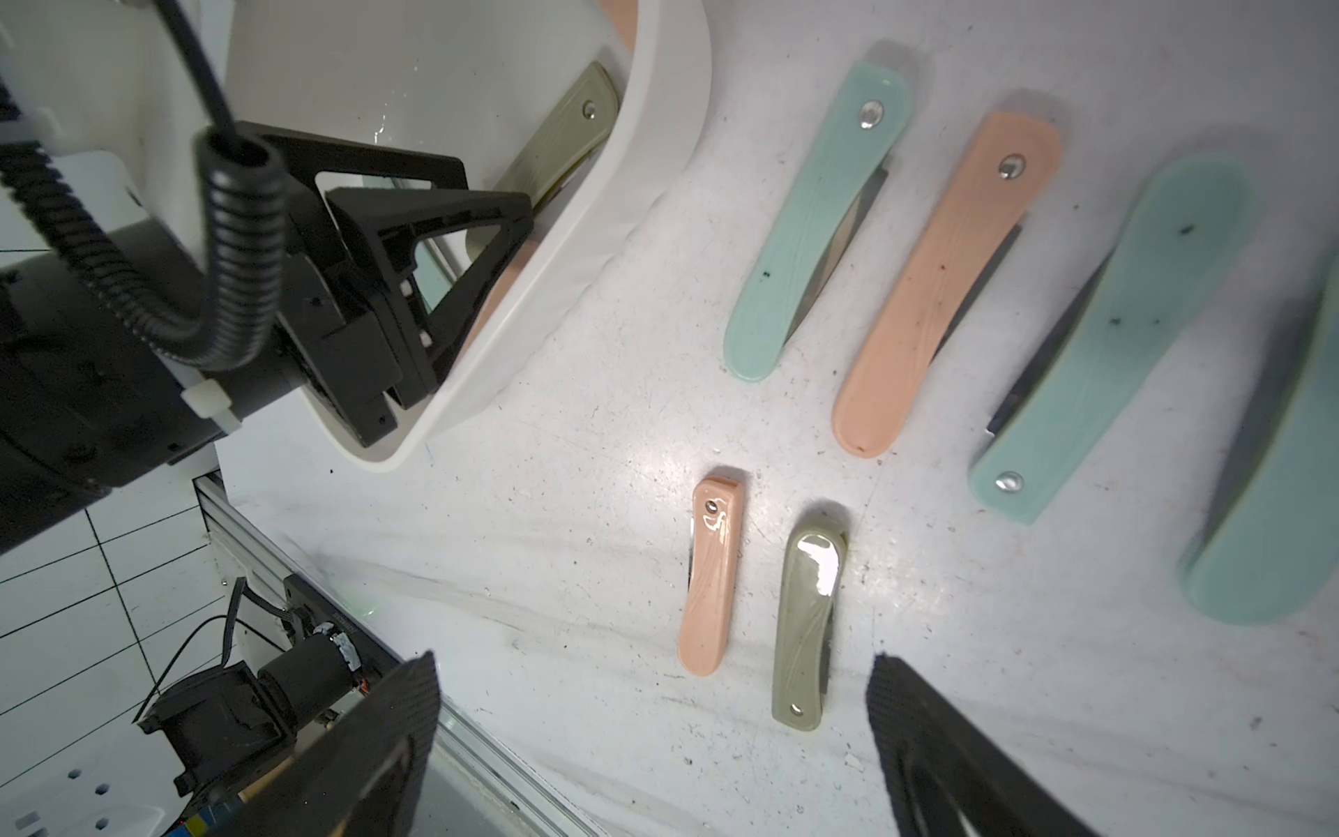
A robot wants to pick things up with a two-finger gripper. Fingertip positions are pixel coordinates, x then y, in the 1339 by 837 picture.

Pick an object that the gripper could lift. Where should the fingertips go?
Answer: [[857, 278], [997, 338]]

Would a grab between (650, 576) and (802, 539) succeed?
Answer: No

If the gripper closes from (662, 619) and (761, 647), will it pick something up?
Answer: Yes

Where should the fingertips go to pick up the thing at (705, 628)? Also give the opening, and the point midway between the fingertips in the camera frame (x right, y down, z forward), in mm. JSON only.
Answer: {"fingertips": [[670, 559], [758, 594]], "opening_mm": 44, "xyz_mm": [29, 68, 219]}

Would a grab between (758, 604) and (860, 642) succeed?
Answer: Yes

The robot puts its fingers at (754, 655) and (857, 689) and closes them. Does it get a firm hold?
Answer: Yes

